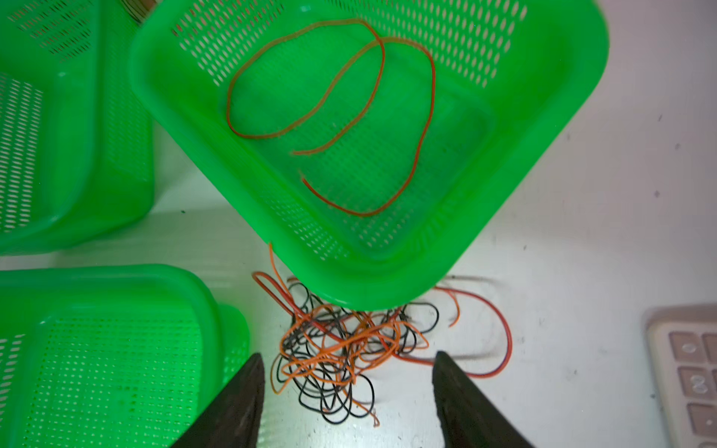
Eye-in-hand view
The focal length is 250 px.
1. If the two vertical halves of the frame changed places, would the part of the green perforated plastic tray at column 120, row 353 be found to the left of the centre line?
no
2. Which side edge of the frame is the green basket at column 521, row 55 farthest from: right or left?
left
